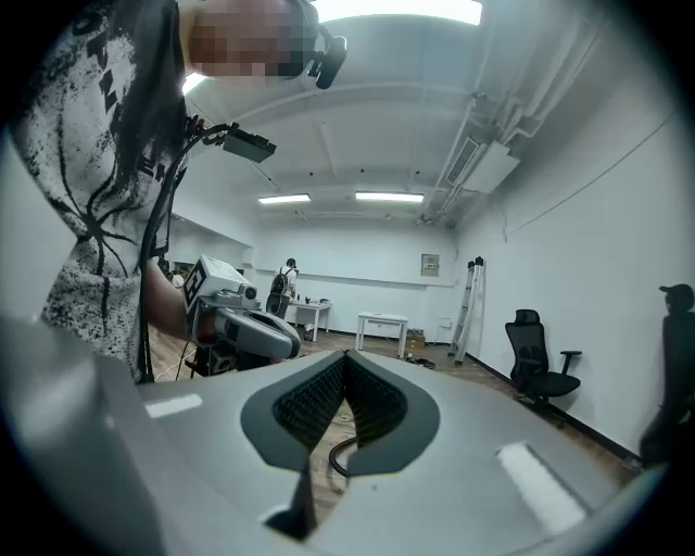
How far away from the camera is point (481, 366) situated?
2091 millimetres

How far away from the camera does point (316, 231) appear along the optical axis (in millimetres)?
4273

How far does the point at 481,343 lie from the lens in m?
2.27

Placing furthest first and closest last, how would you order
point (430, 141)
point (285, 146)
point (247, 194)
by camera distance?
point (247, 194) > point (285, 146) > point (430, 141)

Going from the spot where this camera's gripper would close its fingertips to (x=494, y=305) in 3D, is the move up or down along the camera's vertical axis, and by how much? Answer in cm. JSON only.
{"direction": "down", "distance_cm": 50.9}

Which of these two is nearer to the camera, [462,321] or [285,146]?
[285,146]

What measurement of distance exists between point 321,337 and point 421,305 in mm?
2481

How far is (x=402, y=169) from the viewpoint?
2.69m

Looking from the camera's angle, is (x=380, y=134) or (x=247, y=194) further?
(x=247, y=194)

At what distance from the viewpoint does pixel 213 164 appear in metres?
2.61

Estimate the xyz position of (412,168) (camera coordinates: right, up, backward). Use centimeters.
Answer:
(116.5, 188.2, -259.3)

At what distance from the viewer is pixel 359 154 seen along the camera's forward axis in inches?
98.24

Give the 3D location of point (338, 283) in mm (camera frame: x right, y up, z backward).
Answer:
(-260, -318, -4084)

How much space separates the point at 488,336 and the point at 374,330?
2460 mm

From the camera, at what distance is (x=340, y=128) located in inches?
78.94

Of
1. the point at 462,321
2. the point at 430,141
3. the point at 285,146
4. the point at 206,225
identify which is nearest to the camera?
the point at 430,141

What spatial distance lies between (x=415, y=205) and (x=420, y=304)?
233.7 centimetres

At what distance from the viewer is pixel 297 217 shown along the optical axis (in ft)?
14.48

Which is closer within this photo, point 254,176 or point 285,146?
point 285,146

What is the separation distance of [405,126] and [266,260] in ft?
14.74

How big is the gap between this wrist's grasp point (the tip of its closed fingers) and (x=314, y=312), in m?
4.17

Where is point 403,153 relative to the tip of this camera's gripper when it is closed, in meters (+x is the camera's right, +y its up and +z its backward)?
(0.934, 2.046, -2.224)

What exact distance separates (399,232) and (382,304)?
6.015 ft

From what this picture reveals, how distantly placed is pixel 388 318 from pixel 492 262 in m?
2.06

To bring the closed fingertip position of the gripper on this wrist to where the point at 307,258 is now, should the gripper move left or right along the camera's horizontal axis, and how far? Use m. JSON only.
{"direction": "left", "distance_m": 1.070}

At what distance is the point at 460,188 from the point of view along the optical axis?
7.718 ft

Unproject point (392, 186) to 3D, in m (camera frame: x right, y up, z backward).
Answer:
(0.883, 1.712, -3.000)
